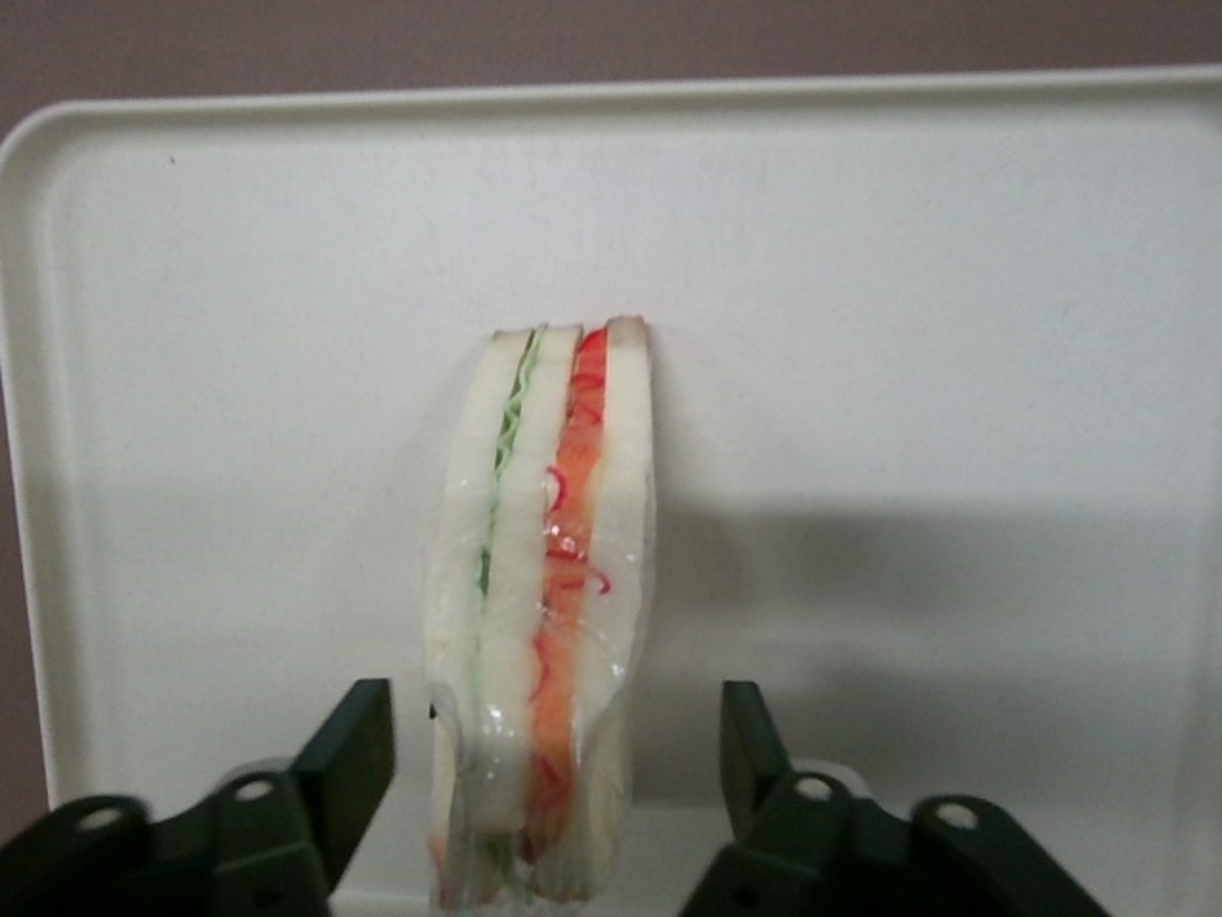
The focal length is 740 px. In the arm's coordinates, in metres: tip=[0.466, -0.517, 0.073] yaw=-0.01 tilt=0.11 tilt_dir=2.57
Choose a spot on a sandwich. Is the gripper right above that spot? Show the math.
Sandwich: at (545, 610)
Where the gripper would land: (561, 705)
Error right in the picture ≈ -0.001 m
Error up in the picture ≈ 0.023 m
Picture right, in the arm's axes = (cos(yaw), sin(yaw)) = (cos(-0.01), sin(-0.01)) = (1.000, -0.010)
Picture up, in the arm's axes = (-sin(yaw), cos(yaw)) = (0.010, 1.000)
Move = error right × picture right + error up × picture up = -0.001 × (1.000, -0.010) + 0.023 × (0.010, 1.000) = (-0.001, 0.023) m
Goal = tip + move = (0.466, -0.517) + (-0.001, 0.023) = (0.465, -0.494) m
Length of the move = √((-0.001)² + 0.023²) = 0.023 m
Lined up (within 0.02 m)? 0.023 ≥ 0.02, so no
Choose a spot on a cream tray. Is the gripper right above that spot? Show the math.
Cream tray: at (917, 325)
Where the gripper would land: (561, 705)
Error right in the picture ≈ 0.094 m
Error up in the picture ≈ 0.086 m
Picture right, in the arm's axes = (cos(yaw), sin(yaw)) = (cos(-0.01), sin(-0.01)) = (1.000, -0.010)
Picture up, in the arm's axes = (-sin(yaw), cos(yaw)) = (0.010, 1.000)
Move = error right × picture right + error up × picture up = 0.094 × (1.000, -0.010) + 0.086 × (0.010, 1.000) = (0.095, 0.085) m
Goal = tip + move = (0.466, -0.517) + (0.095, 0.085) = (0.561, -0.432) m
Length of the move = √(0.095² + 0.085²) = 0.127 m
Lined up (within 0.02 m)? 0.127 ≥ 0.02, so no
